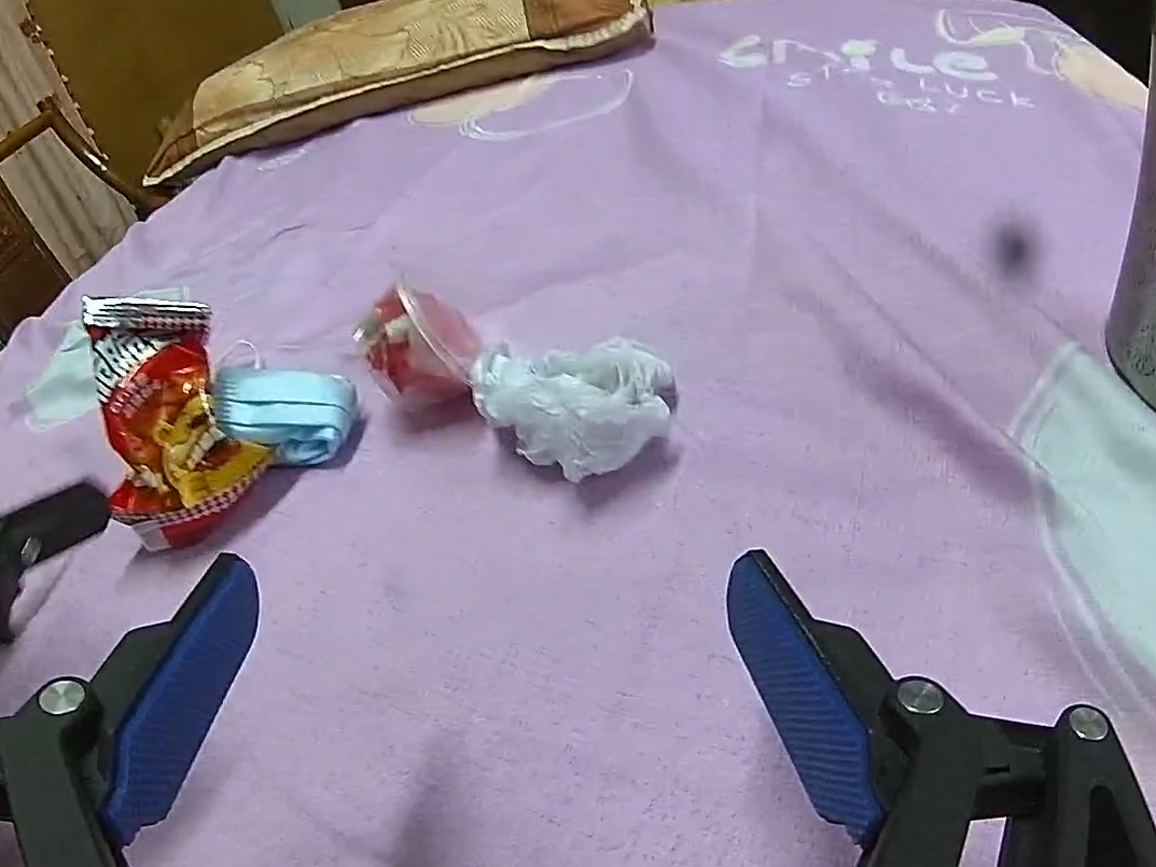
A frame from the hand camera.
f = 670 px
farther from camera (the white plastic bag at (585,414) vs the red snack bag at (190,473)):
The red snack bag.
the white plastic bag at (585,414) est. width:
6.0 cm.
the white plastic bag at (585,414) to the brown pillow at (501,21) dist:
52.9 cm.
